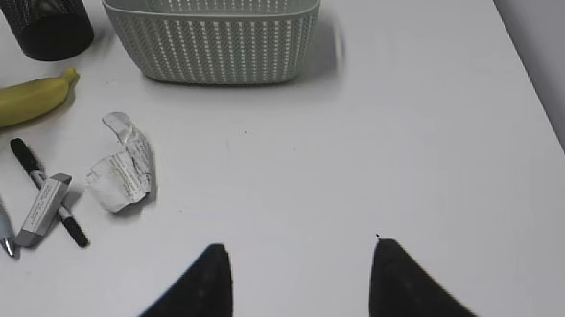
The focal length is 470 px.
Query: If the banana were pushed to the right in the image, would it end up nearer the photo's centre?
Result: Yes.
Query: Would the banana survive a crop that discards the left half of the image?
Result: No.
